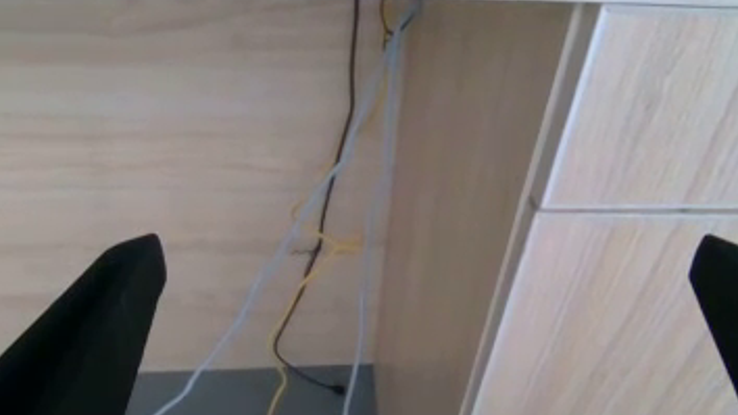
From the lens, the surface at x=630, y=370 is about 21in away.
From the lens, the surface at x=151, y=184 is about 39in away.
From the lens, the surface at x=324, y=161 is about 39in away.
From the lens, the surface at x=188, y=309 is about 46in away.
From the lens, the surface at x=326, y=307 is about 46in away.
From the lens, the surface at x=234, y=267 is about 43in away.
